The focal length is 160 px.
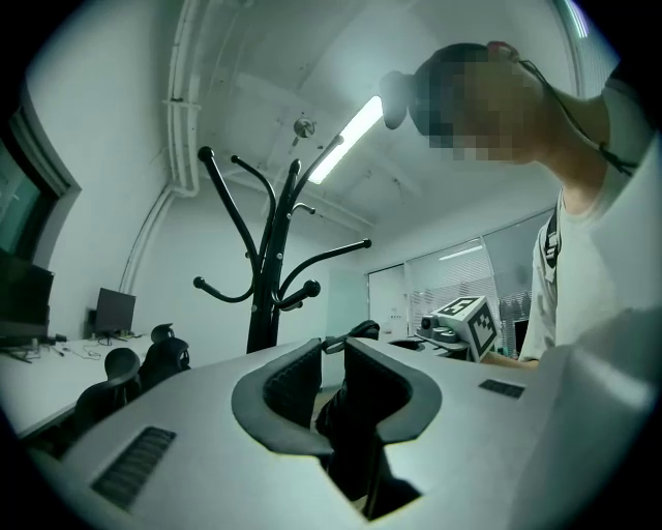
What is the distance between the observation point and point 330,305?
298.1 centimetres

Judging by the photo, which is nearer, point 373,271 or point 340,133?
point 340,133

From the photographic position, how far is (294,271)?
30.4 centimetres

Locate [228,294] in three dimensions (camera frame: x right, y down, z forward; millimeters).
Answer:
(-1531, 470, 2050)

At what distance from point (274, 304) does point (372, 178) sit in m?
3.075

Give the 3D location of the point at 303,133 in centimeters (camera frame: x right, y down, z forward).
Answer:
(-26.2, -123.9, 122.0)

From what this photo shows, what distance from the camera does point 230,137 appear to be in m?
1.827

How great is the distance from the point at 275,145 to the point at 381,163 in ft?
5.550

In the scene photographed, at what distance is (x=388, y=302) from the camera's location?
9.800ft

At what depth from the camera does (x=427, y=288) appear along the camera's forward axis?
2321mm

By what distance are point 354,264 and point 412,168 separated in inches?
92.45

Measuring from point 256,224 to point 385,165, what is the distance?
95.61 inches

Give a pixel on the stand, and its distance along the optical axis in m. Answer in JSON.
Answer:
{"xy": [267, 281], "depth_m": 0.271}

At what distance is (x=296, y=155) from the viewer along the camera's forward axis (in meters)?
2.270

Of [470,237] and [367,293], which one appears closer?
[470,237]

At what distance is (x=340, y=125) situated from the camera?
175.3 cm

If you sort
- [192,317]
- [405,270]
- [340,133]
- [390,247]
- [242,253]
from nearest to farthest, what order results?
[340,133]
[192,317]
[242,253]
[405,270]
[390,247]

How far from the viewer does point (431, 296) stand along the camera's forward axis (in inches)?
87.59
